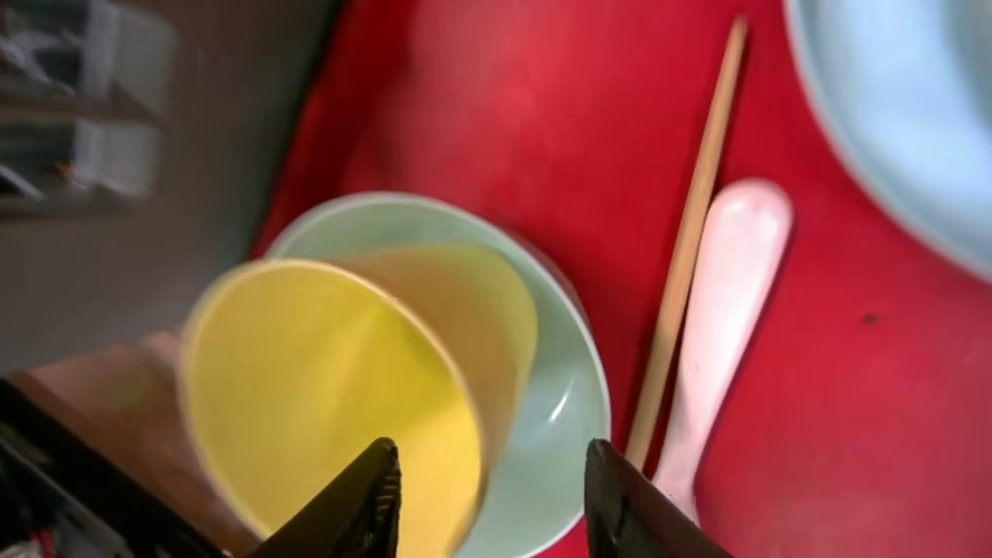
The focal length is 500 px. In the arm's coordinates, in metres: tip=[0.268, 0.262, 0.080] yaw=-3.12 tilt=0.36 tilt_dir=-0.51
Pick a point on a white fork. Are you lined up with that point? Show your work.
White fork: at (721, 295)
Spot straight below the gripper: (495, 452)
Offset right in the picture ≈ 0.046 m
Offset up in the picture ≈ 0.016 m
Picture right, in the arm's axes = (cos(yaw), sin(yaw)) = (cos(-3.12), sin(-3.12)) = (-1.000, -0.022)
Picture up, in the arm's axes = (-sin(yaw), cos(yaw)) = (0.022, -1.000)
Move = offset right × picture right + offset up × picture up = 0.046 × (-1.000, -0.022) + 0.016 × (0.022, -1.000) = (-0.046, -0.017) m
Goal = tip + move = (0.268, 0.262) + (-0.046, -0.017) = (0.222, 0.245) m
Distance to move = √((-0.046)² + (-0.017)²) = 0.049 m
Lined up (within 0.02 m)? 0.049 ≥ 0.02, so no
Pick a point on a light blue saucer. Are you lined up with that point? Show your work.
Light blue saucer: at (561, 386)
Spot straight below the gripper: (495, 452)
Offset right in the picture ≈ -0.001 m
Offset up in the picture ≈ -0.023 m (measured parallel to the ground, though from here the point appears above the landing spot)
Picture right, in the arm's axes = (cos(yaw), sin(yaw)) = (cos(-3.12), sin(-3.12)) = (-1.000, -0.022)
Picture up, in the arm's axes = (-sin(yaw), cos(yaw)) = (0.022, -1.000)
Move = offset right × picture right + offset up × picture up = -0.001 × (-1.000, -0.022) + (-0.023) × (0.022, -1.000) = (0.000, 0.023) m
Goal = tip + move = (0.268, 0.262) + (0.000, 0.023) = (0.268, 0.285) m
Distance to move = √(0.000² + 0.023²) = 0.023 m
Lined up (within 0.02 m)? 0.023 ≥ 0.02, so no
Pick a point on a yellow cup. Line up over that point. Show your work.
Yellow cup: at (335, 386)
Spot straight below the gripper: (495, 452)
Offset right in the picture ≈ -0.062 m
Offset up in the picture ≈ -0.013 m (measured parallel to the ground, though from here the point appears above the landing spot)
Picture right, in the arm's axes = (cos(yaw), sin(yaw)) = (cos(-3.12), sin(-3.12)) = (-1.000, -0.022)
Picture up, in the arm's axes = (-sin(yaw), cos(yaw)) = (0.022, -1.000)
Move = offset right × picture right + offset up × picture up = -0.062 × (-1.000, -0.022) + (-0.013) × (0.022, -1.000) = (0.062, 0.014) m
Goal = tip + move = (0.268, 0.262) + (0.062, 0.014) = (0.330, 0.276) m
Distance to move = √(0.062² + 0.014²) = 0.064 m
Lined up already (within 0.02 m)? 0.064 ≥ 0.02, so no
